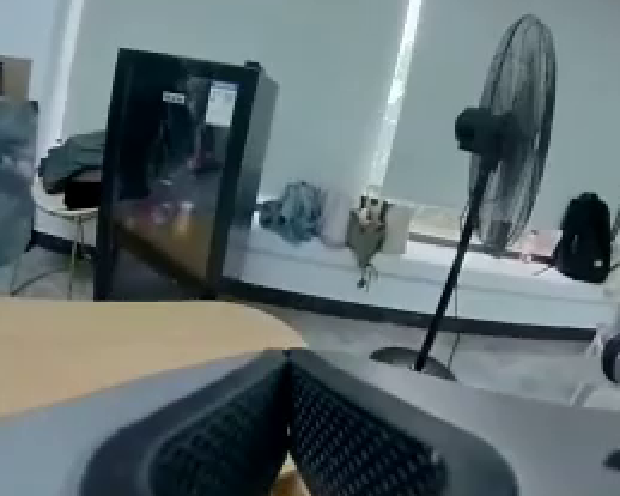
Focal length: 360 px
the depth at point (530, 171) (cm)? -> Roughly 112.8 centimeters from the viewpoint.
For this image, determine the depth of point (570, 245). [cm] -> Looks like 202.5 centimeters.
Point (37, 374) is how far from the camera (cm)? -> Depth: 55.4 centimeters.
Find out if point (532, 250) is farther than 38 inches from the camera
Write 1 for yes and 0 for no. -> 1
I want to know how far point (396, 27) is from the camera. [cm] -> Approximately 161.1 centimeters.
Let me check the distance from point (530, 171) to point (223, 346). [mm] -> Around 1103 millimeters.
